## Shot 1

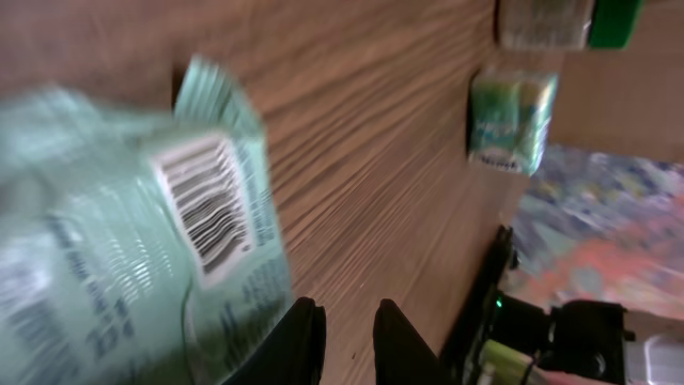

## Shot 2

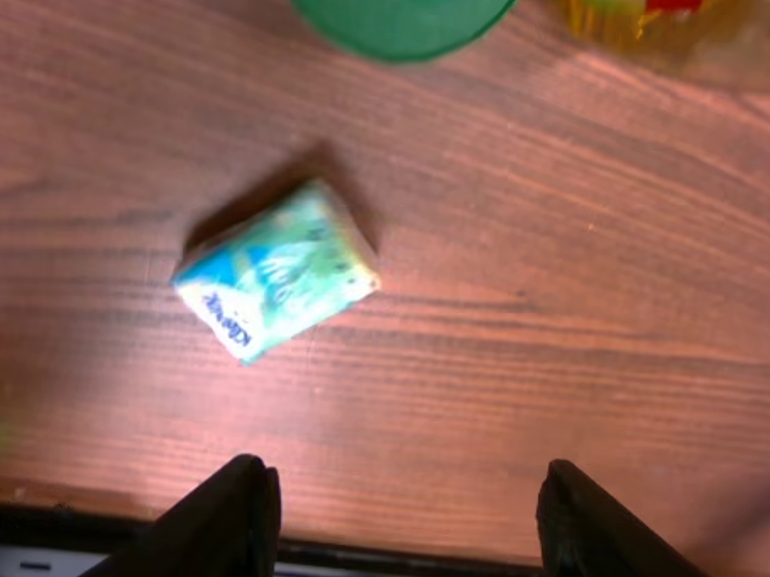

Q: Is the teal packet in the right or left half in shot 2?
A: left
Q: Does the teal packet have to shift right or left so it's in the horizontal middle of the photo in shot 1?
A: left
